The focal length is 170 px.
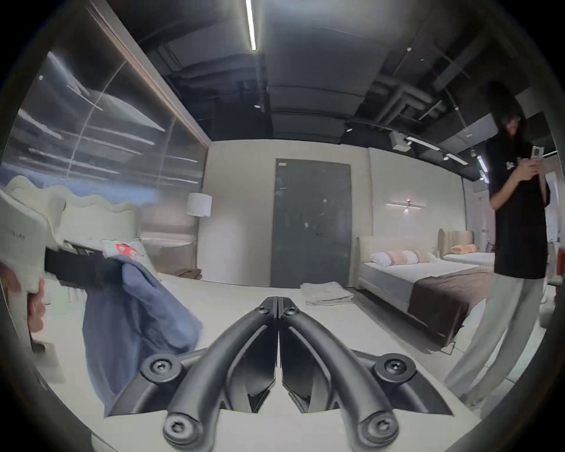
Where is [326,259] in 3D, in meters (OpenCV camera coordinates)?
(0.772, 0.574, 2.860)

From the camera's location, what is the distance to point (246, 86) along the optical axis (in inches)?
97.91

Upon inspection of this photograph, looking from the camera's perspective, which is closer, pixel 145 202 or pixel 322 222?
pixel 145 202

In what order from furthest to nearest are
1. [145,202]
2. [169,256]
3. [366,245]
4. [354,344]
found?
[366,245], [169,256], [145,202], [354,344]

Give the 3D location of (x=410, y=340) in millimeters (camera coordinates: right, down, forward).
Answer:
(1211, 1072, 1022)

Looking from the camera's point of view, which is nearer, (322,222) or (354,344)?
(354,344)

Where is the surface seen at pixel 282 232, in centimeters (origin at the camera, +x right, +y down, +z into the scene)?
(0.6, 9.8, 288.0)

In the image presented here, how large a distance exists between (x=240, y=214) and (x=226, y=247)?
0.630 metres

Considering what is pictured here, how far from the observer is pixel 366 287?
2322mm

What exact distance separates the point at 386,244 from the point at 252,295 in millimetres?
2592

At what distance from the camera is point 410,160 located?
2947 mm

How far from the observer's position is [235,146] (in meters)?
2.978

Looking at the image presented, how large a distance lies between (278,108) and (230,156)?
4.423 ft

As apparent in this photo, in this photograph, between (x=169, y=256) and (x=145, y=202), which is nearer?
(x=145, y=202)

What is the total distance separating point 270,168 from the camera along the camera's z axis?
9.668ft

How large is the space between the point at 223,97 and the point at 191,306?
150.77 inches

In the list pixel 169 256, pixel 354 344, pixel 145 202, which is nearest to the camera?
pixel 354 344

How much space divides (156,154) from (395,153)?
14.397ft

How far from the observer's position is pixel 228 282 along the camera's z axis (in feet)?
9.206

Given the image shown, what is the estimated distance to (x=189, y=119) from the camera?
203.0 centimetres

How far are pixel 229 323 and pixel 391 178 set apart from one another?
144.80 inches

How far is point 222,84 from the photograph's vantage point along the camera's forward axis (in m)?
2.347

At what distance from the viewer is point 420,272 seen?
155.2 centimetres
